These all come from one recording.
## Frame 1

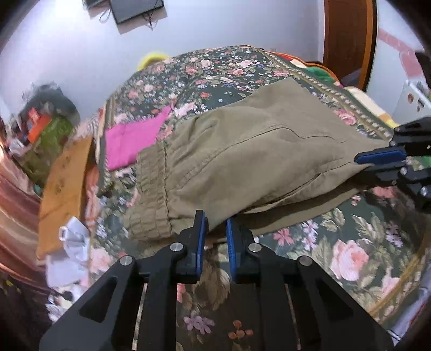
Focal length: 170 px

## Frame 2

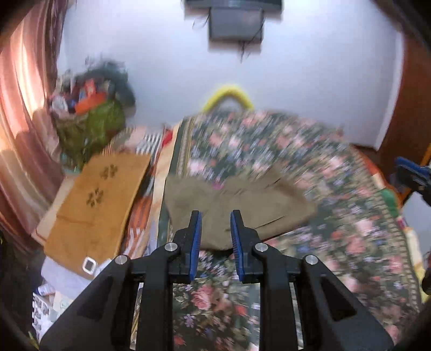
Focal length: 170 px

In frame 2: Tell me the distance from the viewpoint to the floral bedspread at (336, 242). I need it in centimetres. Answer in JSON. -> {"result_cm": 26.9}
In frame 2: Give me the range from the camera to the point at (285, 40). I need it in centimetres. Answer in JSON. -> {"result_cm": 91.4}
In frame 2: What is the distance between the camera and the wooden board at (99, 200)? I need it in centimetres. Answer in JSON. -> {"result_cm": 45.3}
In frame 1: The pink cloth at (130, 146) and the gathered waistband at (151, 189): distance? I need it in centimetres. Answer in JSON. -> {"result_cm": 28.9}
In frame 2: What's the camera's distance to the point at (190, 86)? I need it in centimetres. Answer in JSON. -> {"result_cm": 123.3}
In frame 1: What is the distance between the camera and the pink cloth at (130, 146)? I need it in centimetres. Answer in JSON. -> {"result_cm": 40.3}
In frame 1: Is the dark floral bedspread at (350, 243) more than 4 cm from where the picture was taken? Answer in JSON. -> {"result": true}
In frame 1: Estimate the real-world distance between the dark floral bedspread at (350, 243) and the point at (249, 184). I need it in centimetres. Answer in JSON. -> {"result_cm": 9.9}
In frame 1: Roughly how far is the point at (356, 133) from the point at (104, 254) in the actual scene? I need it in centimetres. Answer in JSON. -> {"result_cm": 49.9}
